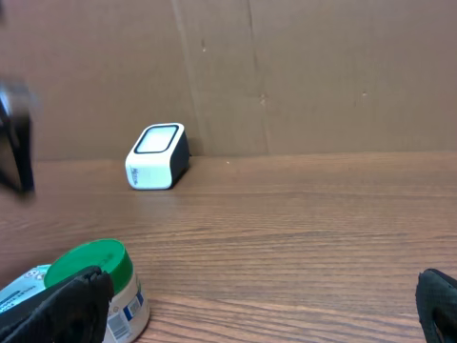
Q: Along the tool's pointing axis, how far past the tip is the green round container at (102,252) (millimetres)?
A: Around 149 millimeters to go.
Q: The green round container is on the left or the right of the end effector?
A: From what I can see, left.
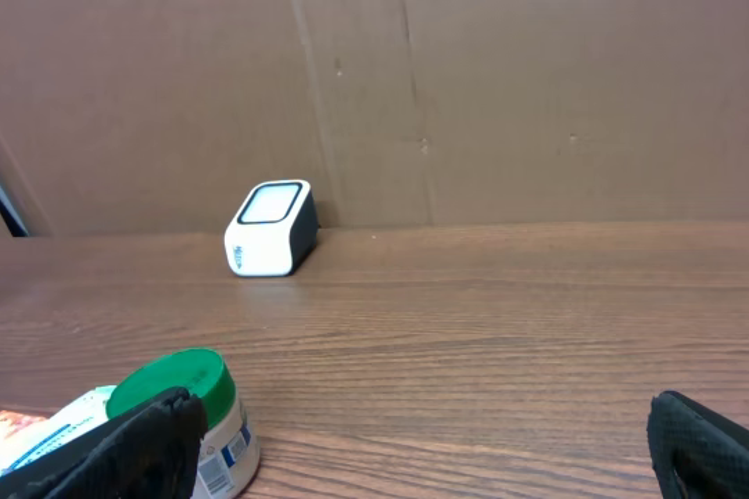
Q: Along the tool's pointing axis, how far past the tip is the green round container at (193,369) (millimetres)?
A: Around 147 millimeters to go.
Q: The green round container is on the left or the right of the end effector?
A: From what I can see, left.
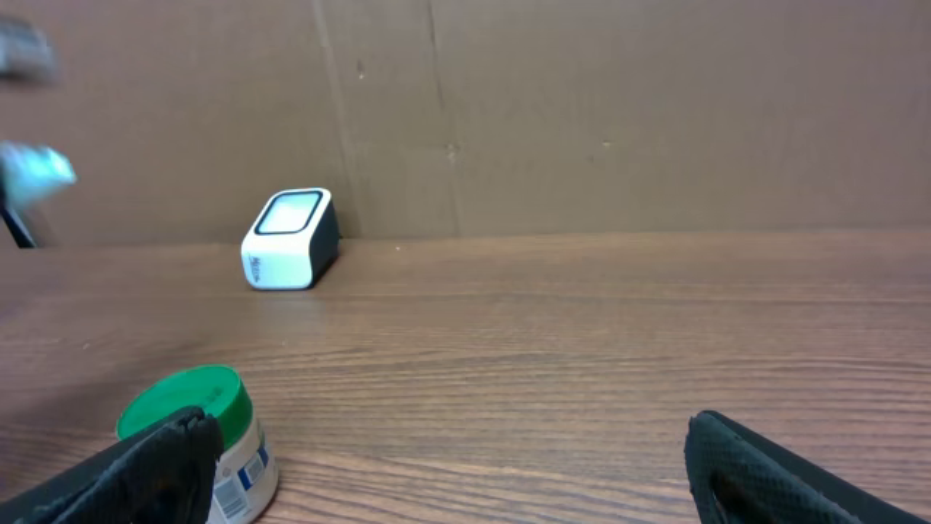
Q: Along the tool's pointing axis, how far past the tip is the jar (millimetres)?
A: Around 148 millimeters to go.
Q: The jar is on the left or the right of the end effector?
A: From what I can see, left.
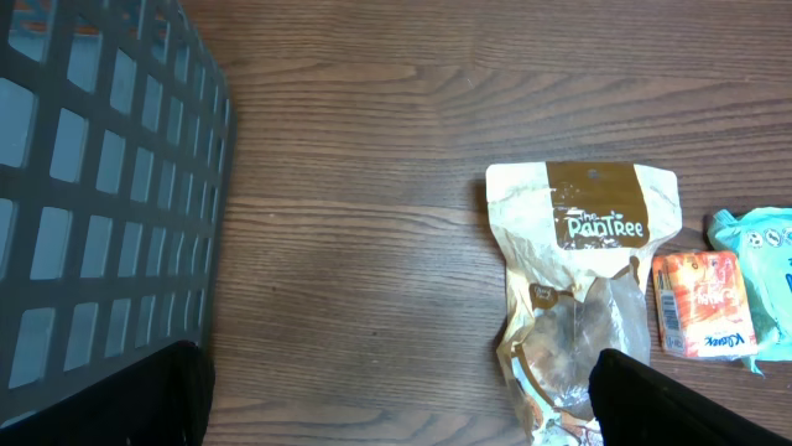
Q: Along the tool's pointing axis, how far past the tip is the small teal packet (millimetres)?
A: Around 193 millimeters to go.
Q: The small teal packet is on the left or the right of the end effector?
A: From what I can see, right.
